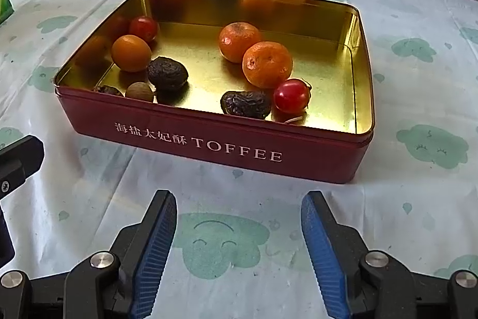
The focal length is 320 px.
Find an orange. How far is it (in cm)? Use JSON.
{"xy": [266, 61], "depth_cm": 25.8}
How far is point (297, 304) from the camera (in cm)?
15.8
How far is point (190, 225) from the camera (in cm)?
19.3
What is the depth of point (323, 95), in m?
0.274
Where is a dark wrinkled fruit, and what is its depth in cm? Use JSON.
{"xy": [238, 103], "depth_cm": 23.0}
